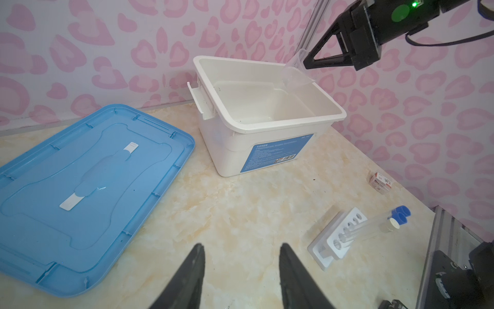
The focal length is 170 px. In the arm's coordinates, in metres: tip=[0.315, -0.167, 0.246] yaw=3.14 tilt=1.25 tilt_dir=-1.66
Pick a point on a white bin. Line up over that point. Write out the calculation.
White bin: at (270, 142)
Where the gripper would land: (196, 304)
Offset right in the image ≈ 0.100 m
Offset up in the image ≈ 0.237 m
Image right, in the arm's axes = (cos(yaw), sin(yaw)) = (cos(3.14), sin(3.14)) = (-1.000, 0.002)
Image up, in the arm's axes = (-sin(yaw), cos(yaw)) = (-0.002, -1.000)
Move = offset right · image right + offset up · image up = 0.100 · (-1.000, 0.002) + 0.237 · (-0.002, -1.000) = (-0.100, -0.237) m
Goal = tip + move = (0.315, -0.167) + (-0.100, -0.237) = (0.215, -0.404) m
Distance to move = √((-0.100)² + (-0.237)²) = 0.257 m
Already lined up (within 0.02 m)? 0.257 ≥ 0.02, so no
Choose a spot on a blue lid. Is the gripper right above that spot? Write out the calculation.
Blue lid: at (83, 189)
Where the gripper would land: (196, 304)
Offset right in the image ≈ -0.226 m
Offset up in the image ≈ 0.148 m
Image right, in the arm's axes = (cos(yaw), sin(yaw)) = (cos(3.14), sin(3.14)) = (-1.000, 0.002)
Image up, in the arm's axes = (-sin(yaw), cos(yaw)) = (-0.002, -1.000)
Move = offset right · image right + offset up · image up = -0.226 · (-1.000, 0.002) + 0.148 · (-0.002, -1.000) = (0.226, -0.148) m
Goal = tip + move = (0.315, -0.167) + (0.226, -0.148) = (0.541, -0.315) m
Distance to move = √(0.226² + (-0.148)²) = 0.270 m
Lined up (within 0.02 m)? 0.270 ≥ 0.02, so no
